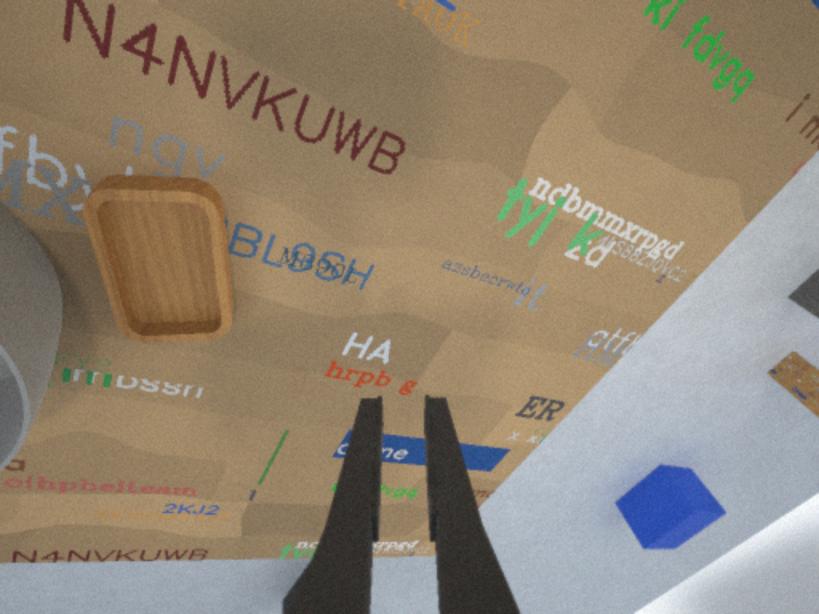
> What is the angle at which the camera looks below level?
~49 deg
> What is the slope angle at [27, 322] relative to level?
~86 deg
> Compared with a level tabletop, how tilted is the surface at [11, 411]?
~83 deg
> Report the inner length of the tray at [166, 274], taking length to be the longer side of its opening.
~0.061 metres
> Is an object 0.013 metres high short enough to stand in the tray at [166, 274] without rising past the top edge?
no
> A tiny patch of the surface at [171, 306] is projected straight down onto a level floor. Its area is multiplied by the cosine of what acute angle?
~0 deg
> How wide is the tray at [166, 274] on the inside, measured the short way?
~0.036 metres
